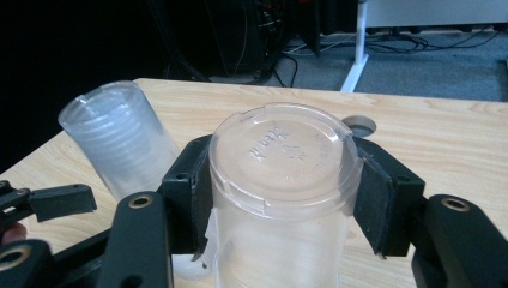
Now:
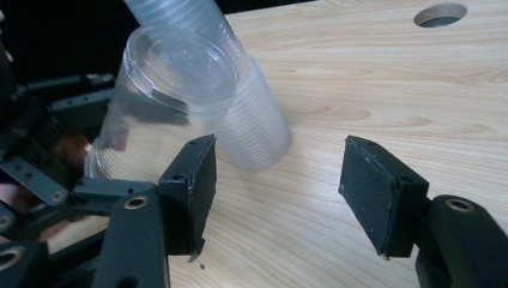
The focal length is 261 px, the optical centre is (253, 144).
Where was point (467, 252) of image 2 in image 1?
on the gripper
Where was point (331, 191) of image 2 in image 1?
out of view
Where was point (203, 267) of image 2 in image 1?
out of view
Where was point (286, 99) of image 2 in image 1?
hidden
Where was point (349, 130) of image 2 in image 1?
hidden
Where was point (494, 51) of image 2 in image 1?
hidden
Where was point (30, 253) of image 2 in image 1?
on the gripper
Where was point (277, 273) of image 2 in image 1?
out of view
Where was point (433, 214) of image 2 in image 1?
on the gripper
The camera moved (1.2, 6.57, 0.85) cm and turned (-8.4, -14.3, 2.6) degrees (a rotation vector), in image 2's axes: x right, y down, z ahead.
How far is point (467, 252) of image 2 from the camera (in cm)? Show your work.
Same point in image 1: it moves with the camera, so can't triangulate
Depth by eye ≈ 5.3 cm
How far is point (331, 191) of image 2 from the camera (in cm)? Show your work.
Same point in image 1: out of view, so can't triangulate
Depth by eye ≈ 21.6 cm
